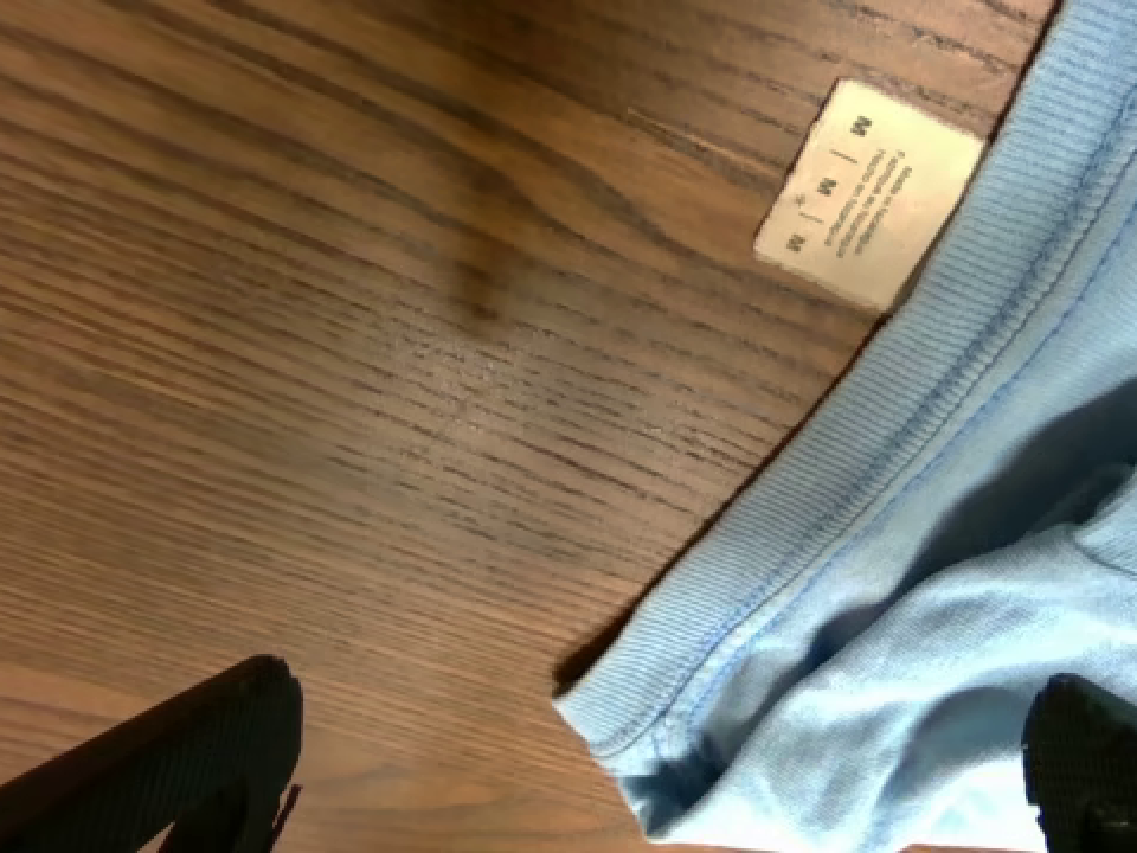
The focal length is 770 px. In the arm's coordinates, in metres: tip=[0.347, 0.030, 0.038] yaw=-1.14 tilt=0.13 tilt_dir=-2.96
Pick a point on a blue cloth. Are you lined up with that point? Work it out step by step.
Blue cloth: at (1095, 486)
Going straight down, the gripper lands at: (672, 473)
Error right in the image ≈ 0.073 m
Error up in the image ≈ -0.001 m
Image right, in the arm's axes = (cos(yaw), sin(yaw)) = (cos(-1.14), sin(-1.14)) = (0.418, -0.909)
Image up, in the arm's axes = (-sin(yaw), cos(yaw)) = (0.909, 0.418)
Move = error right × image right + error up × image up = 0.073 × (0.418, -0.909) + (-0.001) × (0.909, 0.418) = (0.030, -0.067) m
Goal = tip + move = (0.347, 0.030) + (0.030, -0.067) = (0.377, -0.037) m
Distance to move = √(0.030² + (-0.067)²) = 0.073 m
Lined up (within 0.02 m)? 0.073 ≥ 0.02, so no
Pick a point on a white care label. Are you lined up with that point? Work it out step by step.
White care label: at (868, 200)
Going straight down, the gripper lands at: (672, 473)
Error right in the image ≈ 0.027 m
Error up in the image ≈ 0.048 m
Image right, in the arm's axes = (cos(yaw), sin(yaw)) = (cos(-1.14), sin(-1.14)) = (0.418, -0.909)
Image up, in the arm's axes = (-sin(yaw), cos(yaw)) = (0.909, 0.418)
Move = error right × image right + error up × image up = 0.027 × (0.418, -0.909) + 0.048 × (0.909, 0.418) = (0.055, -0.004) m
Goal = tip + move = (0.347, 0.030) + (0.055, -0.004) = (0.402, 0.026) m
Distance to move = √(0.055² + (-0.004)²) = 0.055 m
Lined up (within 0.02 m)? 0.055 ≥ 0.02, so no
